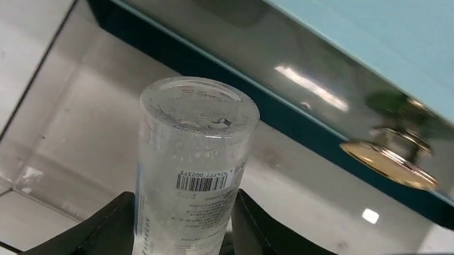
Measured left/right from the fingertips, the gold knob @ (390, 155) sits 9 cm to the right.
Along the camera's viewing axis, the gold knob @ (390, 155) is 14 cm out.
